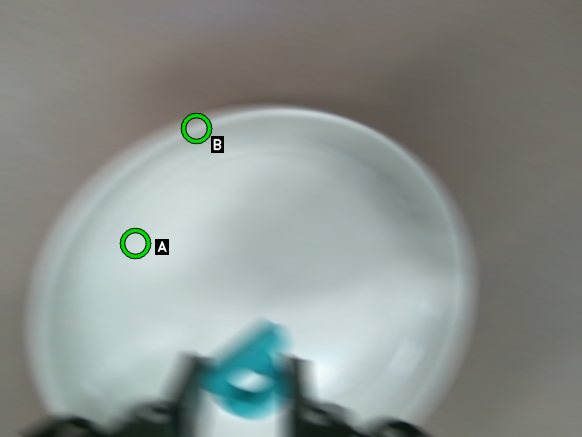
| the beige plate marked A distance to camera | 0.195 metres |
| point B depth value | 0.170 metres |
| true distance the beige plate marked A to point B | 0.061 metres |
